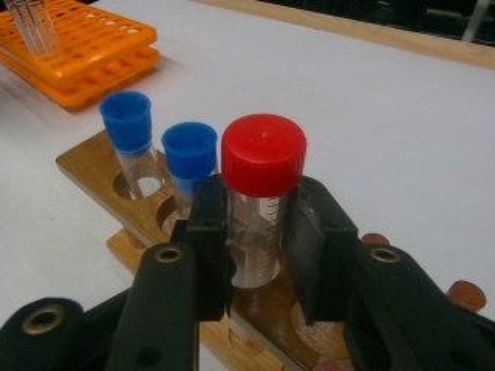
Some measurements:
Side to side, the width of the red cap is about 1.7 cm.
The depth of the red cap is 7.1 cm.
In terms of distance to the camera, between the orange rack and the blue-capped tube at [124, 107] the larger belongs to the orange rack.
